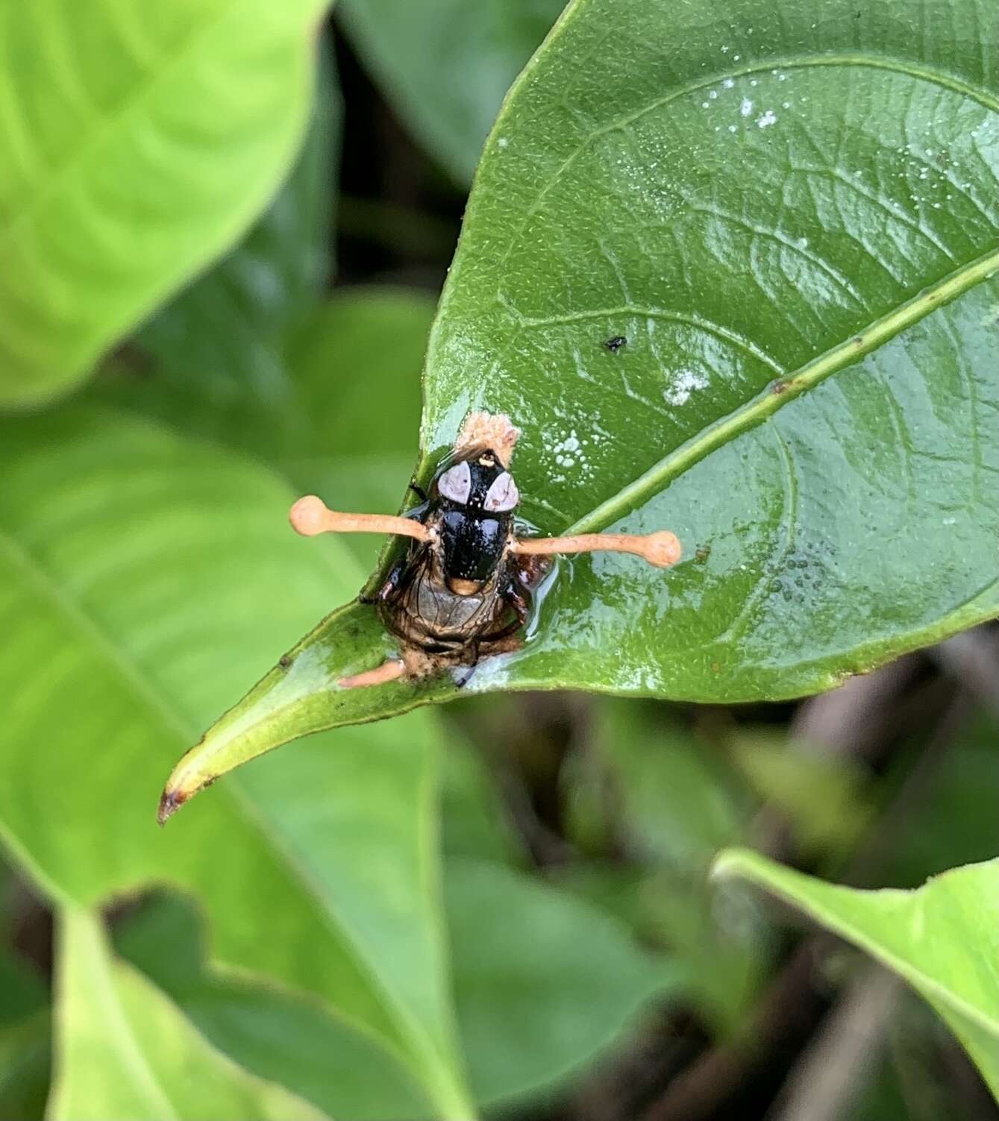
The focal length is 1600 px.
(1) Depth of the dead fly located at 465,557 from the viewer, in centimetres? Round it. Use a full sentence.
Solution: Relative to the camera, the dead fly located at 465,557 sits at a depth of 7 centimetres.
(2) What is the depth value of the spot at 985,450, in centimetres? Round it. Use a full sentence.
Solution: The range from the camera to the spot at 985,450 is 7 centimetres.
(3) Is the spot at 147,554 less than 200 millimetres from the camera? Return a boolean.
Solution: true
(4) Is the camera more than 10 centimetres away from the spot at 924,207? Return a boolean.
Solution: false
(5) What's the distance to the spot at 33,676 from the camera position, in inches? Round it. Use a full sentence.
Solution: Along the camera's viewing axis, the spot at 33,676 is 4 inches out.
